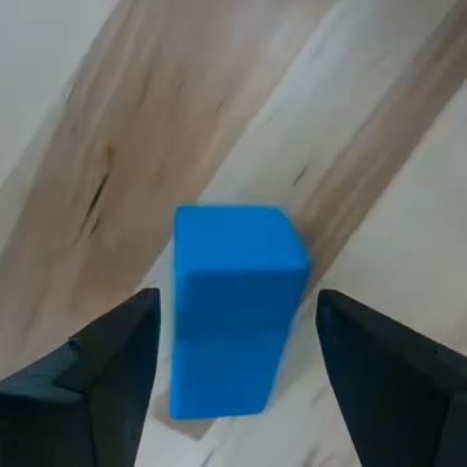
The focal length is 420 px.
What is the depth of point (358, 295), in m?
0.129
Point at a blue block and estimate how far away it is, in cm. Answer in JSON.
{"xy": [232, 305], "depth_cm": 10.1}
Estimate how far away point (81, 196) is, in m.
0.112
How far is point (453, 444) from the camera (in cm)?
5.7
